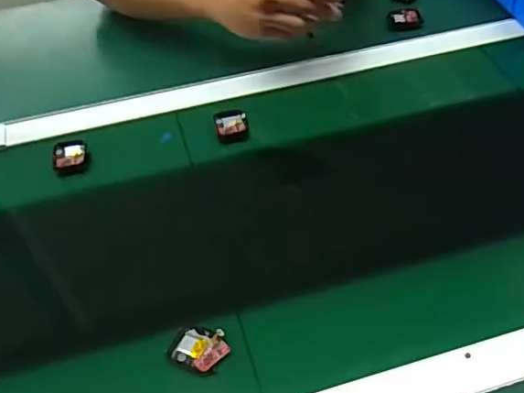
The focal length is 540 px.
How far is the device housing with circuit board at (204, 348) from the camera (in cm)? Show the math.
Edge pixels: (170, 350), (231, 350)
Real size ≈ 5.2 cm
Size in the image = 231 − 170 = 61 px
Distance = focal length × real size ÷ size in the image = 540 × 5.2 ÷ 61 = 46.0 cm
